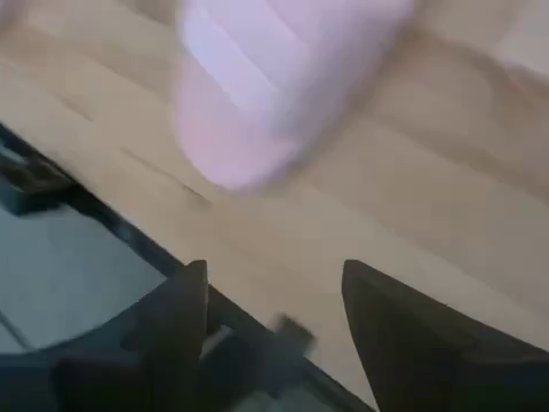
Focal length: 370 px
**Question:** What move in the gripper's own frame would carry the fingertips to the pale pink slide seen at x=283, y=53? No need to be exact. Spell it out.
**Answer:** Right by zero inches, then up by two inches, then forward by three inches

